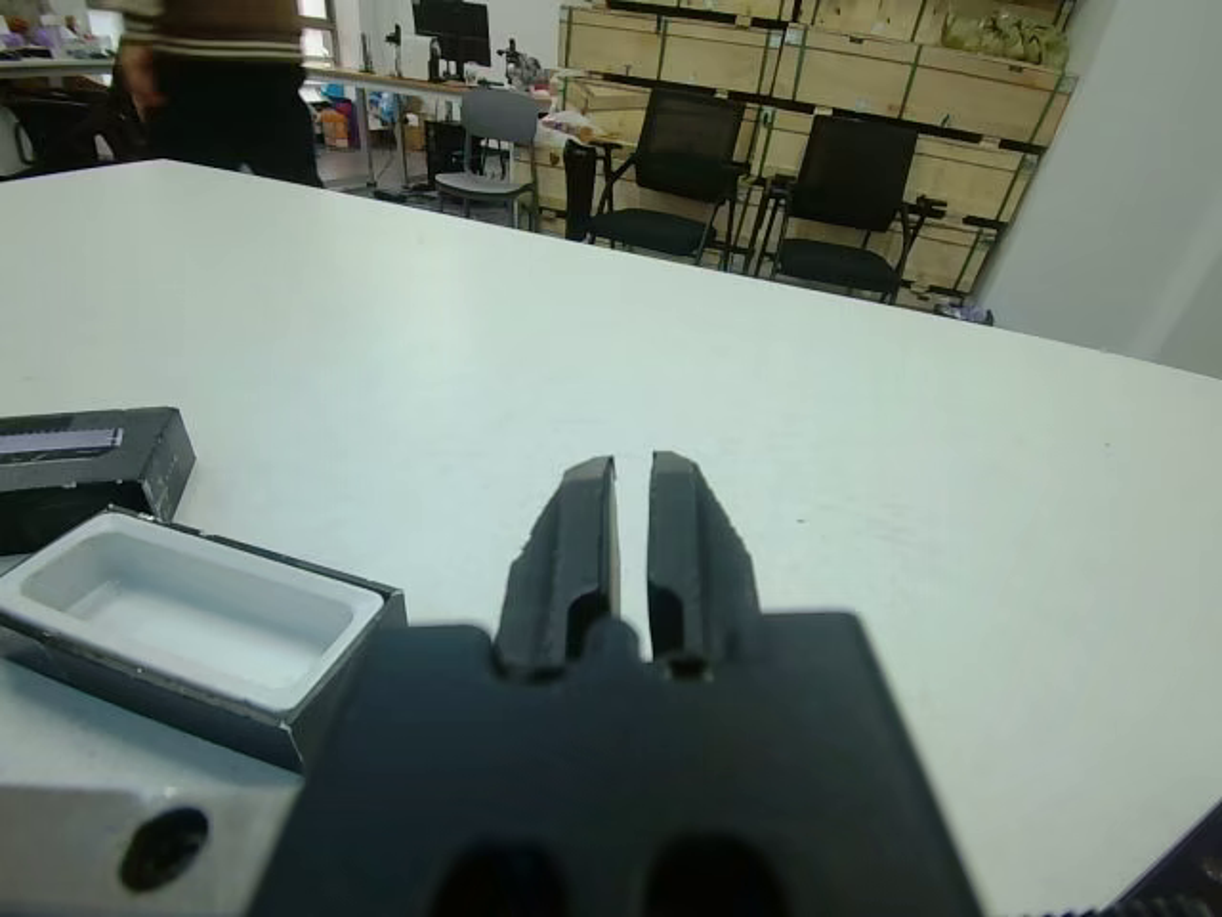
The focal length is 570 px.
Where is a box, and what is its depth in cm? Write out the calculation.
Location: (231, 640)
Opposite edges: (167, 722), (221, 539)
Size in the image = sqrt((221 - 167)^2 + (722 - 539)^2) = 191 px
Physical size ≈ 5.5 cm
Distance = focal length * physical size / size in the image = 570 * 5.5 / 191 = 16.4 cm
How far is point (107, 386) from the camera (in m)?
0.28
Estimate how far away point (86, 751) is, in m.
0.14
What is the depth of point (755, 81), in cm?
229.6
